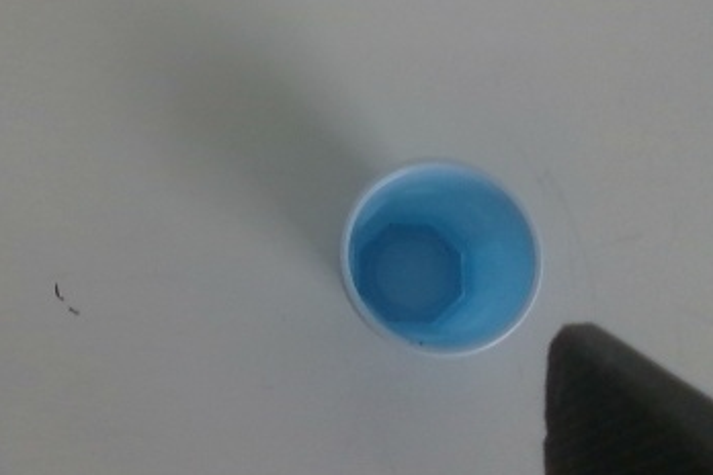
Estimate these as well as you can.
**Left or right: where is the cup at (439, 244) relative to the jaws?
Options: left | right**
right

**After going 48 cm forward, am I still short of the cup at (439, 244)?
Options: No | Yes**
No

